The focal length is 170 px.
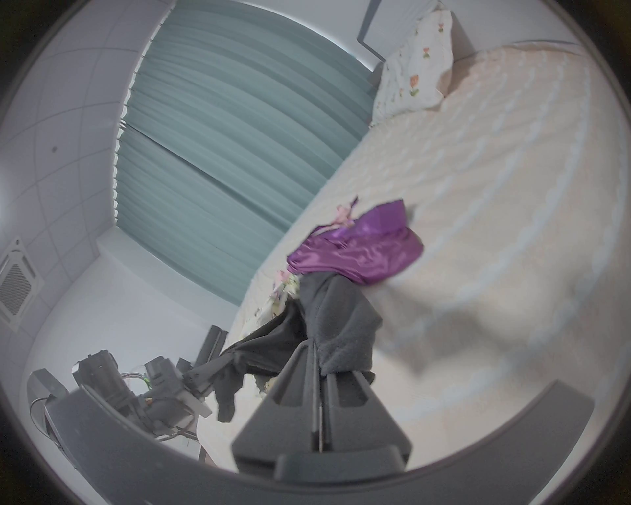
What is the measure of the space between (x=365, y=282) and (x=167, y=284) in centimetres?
294.0

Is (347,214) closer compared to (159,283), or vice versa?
(347,214)

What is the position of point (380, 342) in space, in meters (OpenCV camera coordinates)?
(0.081, 0.111, 0.188)

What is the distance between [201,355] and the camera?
1.84 m

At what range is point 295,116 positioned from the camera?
1142 mm

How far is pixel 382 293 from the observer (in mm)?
230

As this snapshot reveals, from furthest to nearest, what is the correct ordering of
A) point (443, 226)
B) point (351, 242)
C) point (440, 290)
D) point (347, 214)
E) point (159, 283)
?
point (159, 283) → point (347, 214) → point (351, 242) → point (443, 226) → point (440, 290)

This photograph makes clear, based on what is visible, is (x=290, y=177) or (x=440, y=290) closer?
(x=440, y=290)

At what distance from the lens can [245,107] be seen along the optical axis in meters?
1.08

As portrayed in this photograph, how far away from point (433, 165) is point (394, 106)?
547 mm

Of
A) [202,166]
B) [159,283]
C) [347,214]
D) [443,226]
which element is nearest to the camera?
[443,226]

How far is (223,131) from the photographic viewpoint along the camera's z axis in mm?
1191

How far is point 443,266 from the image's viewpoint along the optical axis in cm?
16.9

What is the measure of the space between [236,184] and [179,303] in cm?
193.4

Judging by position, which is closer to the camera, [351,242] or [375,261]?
[375,261]

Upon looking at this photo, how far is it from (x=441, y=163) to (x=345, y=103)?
1.32 metres

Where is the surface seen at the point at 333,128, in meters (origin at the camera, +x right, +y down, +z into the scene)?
(0.149, -1.007, 1.194)

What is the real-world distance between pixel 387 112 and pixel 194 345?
3289mm

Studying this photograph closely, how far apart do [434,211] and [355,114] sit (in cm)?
140.0

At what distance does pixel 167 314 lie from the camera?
2009mm

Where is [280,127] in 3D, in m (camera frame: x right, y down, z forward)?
(-0.284, -1.032, 1.191)

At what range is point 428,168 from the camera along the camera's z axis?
0.884 ft

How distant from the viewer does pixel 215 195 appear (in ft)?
5.08
